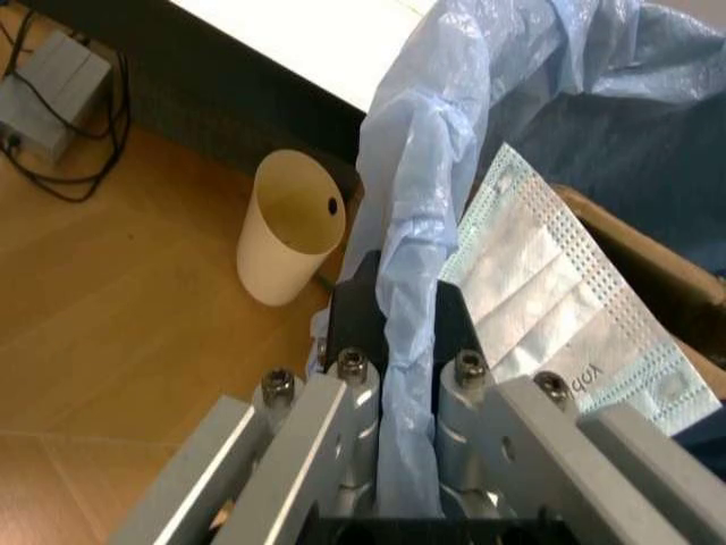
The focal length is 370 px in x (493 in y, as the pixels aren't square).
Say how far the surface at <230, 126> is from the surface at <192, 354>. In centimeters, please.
45.7

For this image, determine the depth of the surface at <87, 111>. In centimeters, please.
86.2

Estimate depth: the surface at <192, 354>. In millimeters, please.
815

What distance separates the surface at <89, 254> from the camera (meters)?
0.781

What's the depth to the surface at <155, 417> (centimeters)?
73.8

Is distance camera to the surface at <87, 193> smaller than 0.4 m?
Nope.

